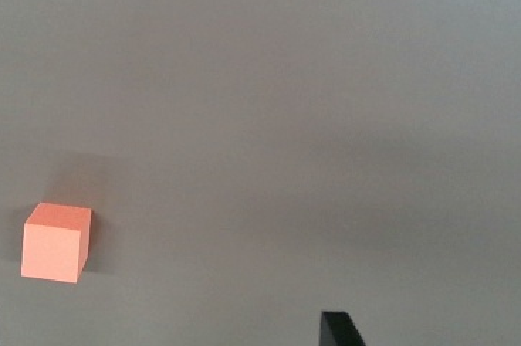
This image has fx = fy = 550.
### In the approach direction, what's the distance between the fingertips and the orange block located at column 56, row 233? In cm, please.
40.3 cm

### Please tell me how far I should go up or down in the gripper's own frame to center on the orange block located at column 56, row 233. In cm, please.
down by 10.5 cm

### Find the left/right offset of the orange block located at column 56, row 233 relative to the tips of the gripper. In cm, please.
left by 13.5 cm

